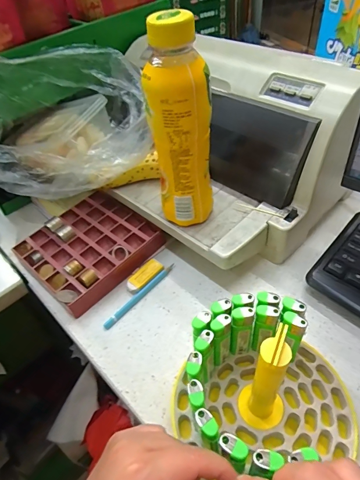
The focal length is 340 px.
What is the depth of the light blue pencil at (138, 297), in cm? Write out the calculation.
Edges: (104, 328), (172, 264)
Physical size across the view ≈ 11.5 cm
Size in pixels = √((172 − 104)² + (328 − 264)²) = 93 px
Distance = focal length × physical size ÷ size in pixels = 340 × 11.5 ÷ 93 = 42.0 cm
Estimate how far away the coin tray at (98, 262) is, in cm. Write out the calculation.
Edges: (43, 286), (135, 211)
Physical size across the view ≈ 16.0 cm
Size in pixels = √((135 − 43)² + (286 − 211)²) = 119 px
Distance = focal length × physical size ÷ size in pixels = 340 × 16.0 ÷ 119 = 45.7 cm
